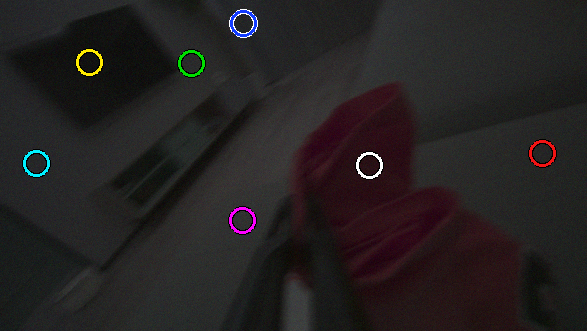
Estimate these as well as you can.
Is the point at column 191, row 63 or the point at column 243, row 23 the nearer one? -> The point at column 191, row 63.
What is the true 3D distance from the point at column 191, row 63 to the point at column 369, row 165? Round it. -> 3.2 m.
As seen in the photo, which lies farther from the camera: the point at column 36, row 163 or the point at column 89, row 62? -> The point at column 89, row 62.
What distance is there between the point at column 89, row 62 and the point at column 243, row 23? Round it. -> 2.3 m.
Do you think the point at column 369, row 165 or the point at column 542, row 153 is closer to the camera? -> The point at column 369, row 165.
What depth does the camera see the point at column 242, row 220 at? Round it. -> 0.5 m.
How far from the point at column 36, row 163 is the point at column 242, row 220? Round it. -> 2.0 m.
